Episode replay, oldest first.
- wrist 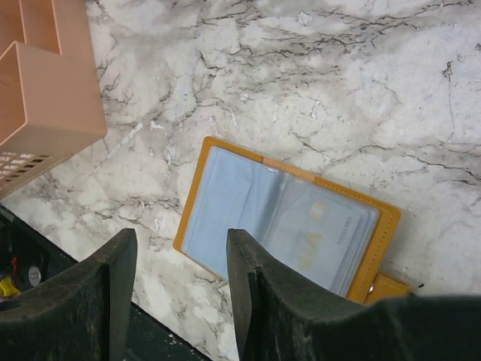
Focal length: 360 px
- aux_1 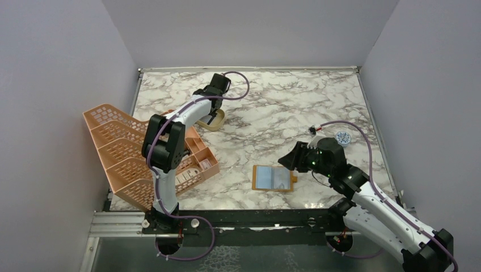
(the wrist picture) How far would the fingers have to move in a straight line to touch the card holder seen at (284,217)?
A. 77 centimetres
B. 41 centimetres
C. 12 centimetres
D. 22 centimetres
C. 12 centimetres
